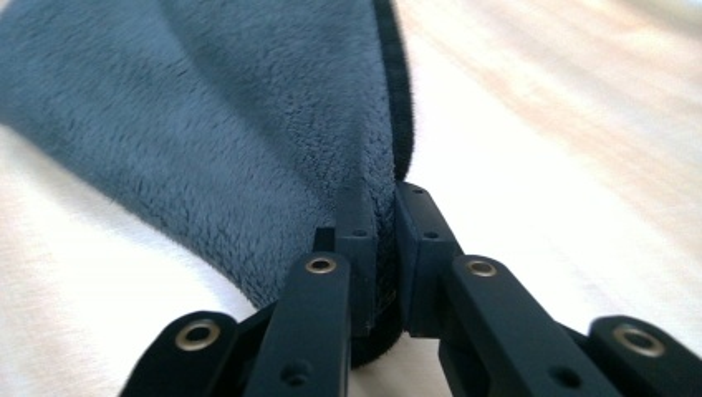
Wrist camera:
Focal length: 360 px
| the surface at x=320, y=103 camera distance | 125 millimetres. |
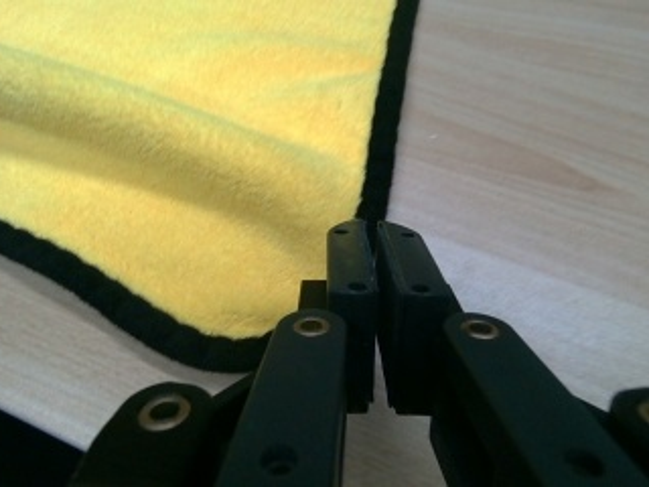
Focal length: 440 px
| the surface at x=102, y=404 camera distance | 104 millimetres. |
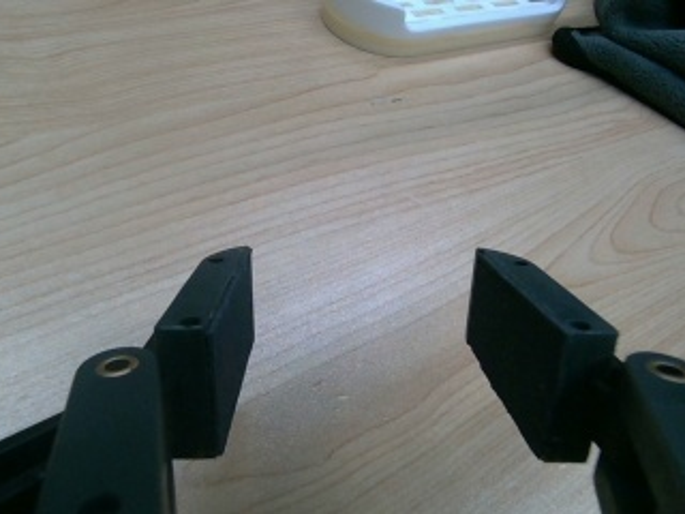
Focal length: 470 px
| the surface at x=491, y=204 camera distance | 190 millimetres. |
